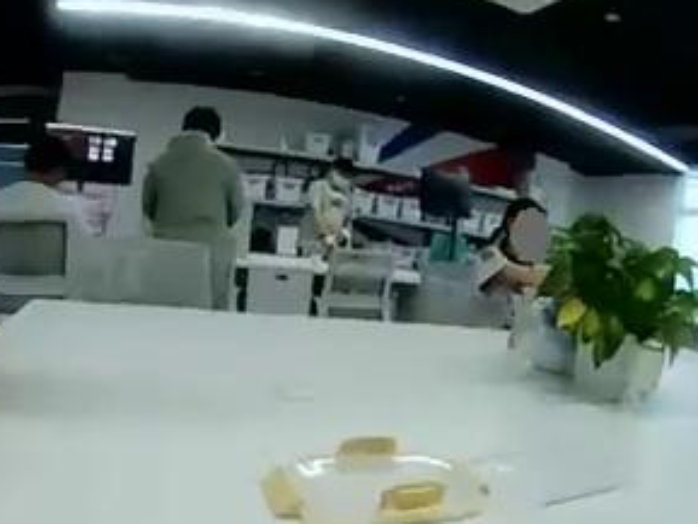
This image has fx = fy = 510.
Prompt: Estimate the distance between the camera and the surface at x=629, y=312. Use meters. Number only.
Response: 0.811

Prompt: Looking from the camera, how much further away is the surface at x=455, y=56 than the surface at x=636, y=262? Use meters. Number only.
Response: 3.638

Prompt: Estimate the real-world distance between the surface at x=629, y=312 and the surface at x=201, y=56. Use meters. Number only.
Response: 5.519

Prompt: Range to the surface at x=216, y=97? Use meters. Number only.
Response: 5.596

